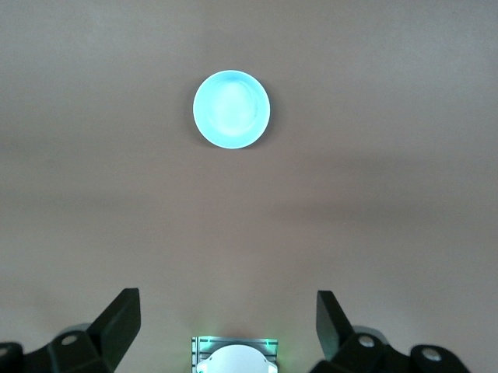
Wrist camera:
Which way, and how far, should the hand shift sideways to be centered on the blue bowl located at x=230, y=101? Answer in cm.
2.0 cm left
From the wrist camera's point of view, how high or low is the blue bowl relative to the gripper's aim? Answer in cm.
16.3 cm up
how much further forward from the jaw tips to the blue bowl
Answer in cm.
around 35.9 cm
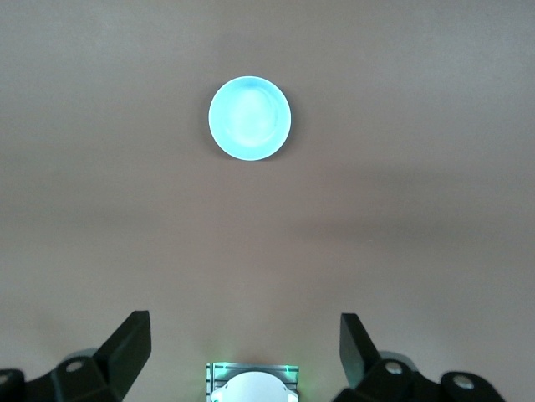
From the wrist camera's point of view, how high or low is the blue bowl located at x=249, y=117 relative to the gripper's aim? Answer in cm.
15.1 cm up
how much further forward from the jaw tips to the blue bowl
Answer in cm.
around 36.3 cm
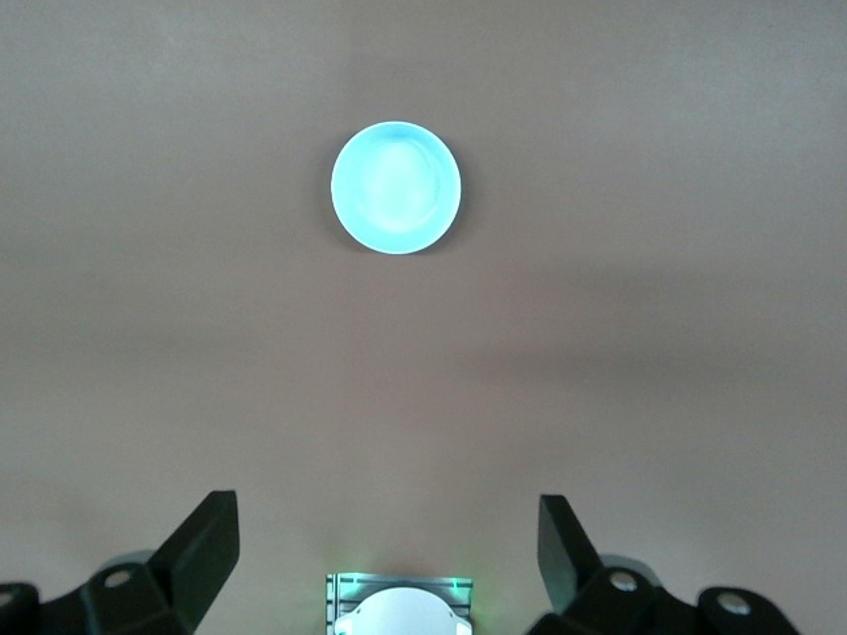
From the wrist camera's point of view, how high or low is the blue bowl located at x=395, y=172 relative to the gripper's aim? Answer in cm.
16.4 cm up
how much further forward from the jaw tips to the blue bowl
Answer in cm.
around 36.2 cm
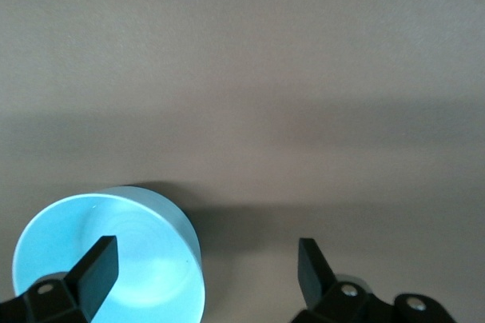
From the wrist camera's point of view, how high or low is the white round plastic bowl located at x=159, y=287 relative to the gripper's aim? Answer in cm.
6.1 cm down
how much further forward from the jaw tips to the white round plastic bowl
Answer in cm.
around 5.5 cm
